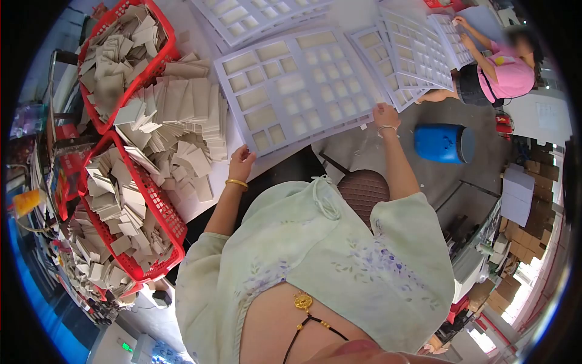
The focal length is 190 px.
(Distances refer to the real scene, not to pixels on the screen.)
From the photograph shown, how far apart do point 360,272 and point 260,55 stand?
1.966ft

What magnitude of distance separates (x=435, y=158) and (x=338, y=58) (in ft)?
3.960

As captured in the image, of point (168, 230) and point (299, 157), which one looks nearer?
point (168, 230)

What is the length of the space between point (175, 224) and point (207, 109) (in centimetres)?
36.8

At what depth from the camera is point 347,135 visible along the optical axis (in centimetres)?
137.3

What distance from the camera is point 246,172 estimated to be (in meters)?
0.450

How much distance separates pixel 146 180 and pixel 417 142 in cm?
173.3

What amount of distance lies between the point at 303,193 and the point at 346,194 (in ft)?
1.553

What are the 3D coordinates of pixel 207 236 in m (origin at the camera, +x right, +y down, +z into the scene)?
(-0.195, 0.124, 0.389)

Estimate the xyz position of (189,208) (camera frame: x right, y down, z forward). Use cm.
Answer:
(-36.2, 9.1, 59.0)

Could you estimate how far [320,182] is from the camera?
406 millimetres

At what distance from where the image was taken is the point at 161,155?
482mm

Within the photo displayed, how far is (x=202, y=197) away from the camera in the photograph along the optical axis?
58.9 cm

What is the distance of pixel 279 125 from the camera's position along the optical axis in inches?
21.02

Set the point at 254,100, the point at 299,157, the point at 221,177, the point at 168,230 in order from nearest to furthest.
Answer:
the point at 168,230 < the point at 254,100 < the point at 221,177 < the point at 299,157

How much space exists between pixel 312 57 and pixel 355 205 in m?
0.511

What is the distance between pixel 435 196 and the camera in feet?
5.093

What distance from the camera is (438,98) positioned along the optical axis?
42.24 inches

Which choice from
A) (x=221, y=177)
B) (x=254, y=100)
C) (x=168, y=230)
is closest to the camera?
(x=168, y=230)

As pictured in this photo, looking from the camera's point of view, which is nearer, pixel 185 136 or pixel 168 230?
pixel 168 230

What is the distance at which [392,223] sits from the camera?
1.055 feet

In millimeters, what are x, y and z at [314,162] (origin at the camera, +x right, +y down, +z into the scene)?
(89, -80, 720)

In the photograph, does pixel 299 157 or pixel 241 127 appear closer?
pixel 241 127
